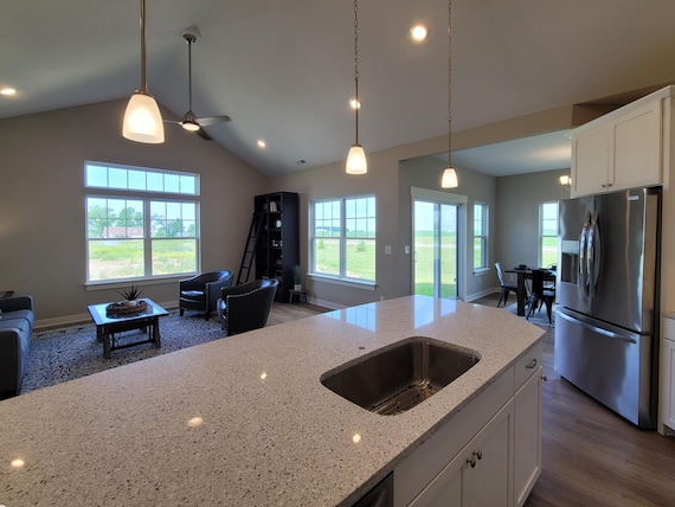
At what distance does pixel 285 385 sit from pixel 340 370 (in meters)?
0.26

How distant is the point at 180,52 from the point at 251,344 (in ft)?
15.0

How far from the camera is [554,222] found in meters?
6.42

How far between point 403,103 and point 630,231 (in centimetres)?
264

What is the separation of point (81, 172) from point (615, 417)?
7284 mm

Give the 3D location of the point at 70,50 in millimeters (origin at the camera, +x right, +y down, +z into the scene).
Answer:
(-2678, -2050, 3303)

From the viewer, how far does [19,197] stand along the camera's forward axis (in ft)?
15.9

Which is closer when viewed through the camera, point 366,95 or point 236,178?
point 366,95

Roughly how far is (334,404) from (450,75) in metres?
3.29

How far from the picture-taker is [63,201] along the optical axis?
514 centimetres

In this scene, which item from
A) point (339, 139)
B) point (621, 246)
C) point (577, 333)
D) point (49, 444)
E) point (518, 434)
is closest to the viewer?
point (49, 444)

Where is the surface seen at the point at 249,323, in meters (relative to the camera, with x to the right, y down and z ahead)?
(-1.09, 0.87, 4.09)

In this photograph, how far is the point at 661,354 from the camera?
2.20 meters

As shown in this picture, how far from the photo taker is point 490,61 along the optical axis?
2889 mm

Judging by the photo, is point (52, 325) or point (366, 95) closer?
point (366, 95)

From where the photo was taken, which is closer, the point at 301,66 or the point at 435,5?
the point at 435,5

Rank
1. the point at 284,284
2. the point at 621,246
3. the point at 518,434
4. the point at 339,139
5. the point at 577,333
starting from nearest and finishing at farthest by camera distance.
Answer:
the point at 518,434 → the point at 621,246 → the point at 577,333 → the point at 339,139 → the point at 284,284

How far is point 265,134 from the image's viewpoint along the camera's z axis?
220 inches

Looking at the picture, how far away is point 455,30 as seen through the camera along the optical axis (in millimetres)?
2716

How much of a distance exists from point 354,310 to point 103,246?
5240mm

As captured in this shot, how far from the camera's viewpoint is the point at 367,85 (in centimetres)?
369

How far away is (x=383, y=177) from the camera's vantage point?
501 cm

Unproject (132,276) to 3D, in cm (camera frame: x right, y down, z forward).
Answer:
(-358, 39, 583)
